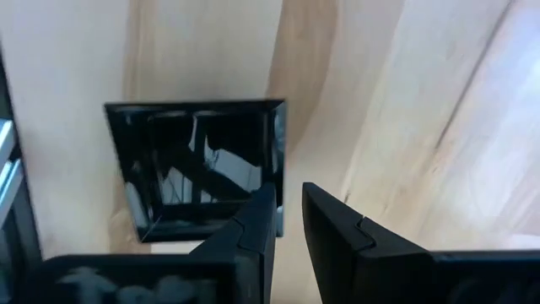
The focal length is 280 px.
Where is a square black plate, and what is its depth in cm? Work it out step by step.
Location: (201, 149)
Endpoints: (121, 172), (282, 169)
Size in the image = √((282 − 121)² + (172 − 169)²) = 161 px
Physical size ≈ 6.5 cm
Depth = focal length × physical size / size in the image = 280 × 6.5 / 161 = 11.3 cm
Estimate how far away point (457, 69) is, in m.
0.108
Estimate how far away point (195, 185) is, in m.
0.115
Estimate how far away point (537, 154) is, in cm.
12.6
